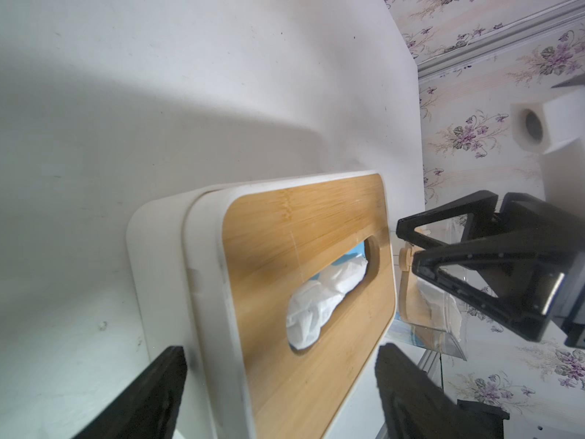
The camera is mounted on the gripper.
Input: Quick one: depth of the point at (16, 281) (cm)? Return JSON.
Output: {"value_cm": 9.3}
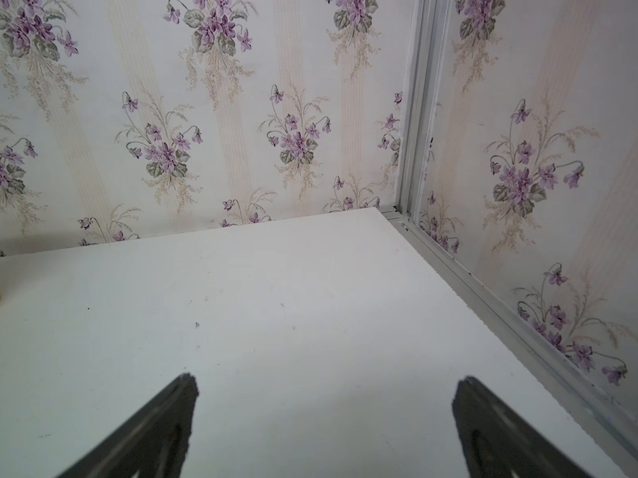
Input: Quick one: depth of the point at (254, 26) (cm)? Return JSON.
Output: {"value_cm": 41.3}
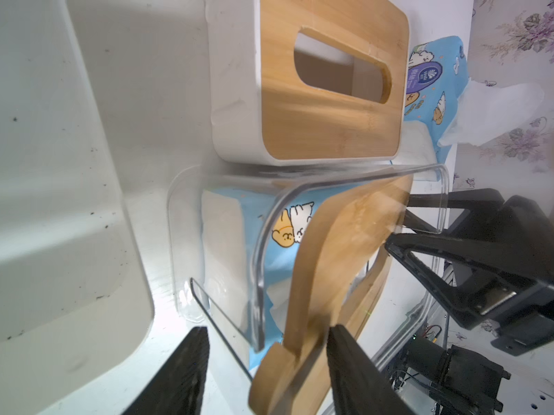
Input: Quick one: depth of the point at (92, 291) (cm)? Return JSON.
Output: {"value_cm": 13.3}
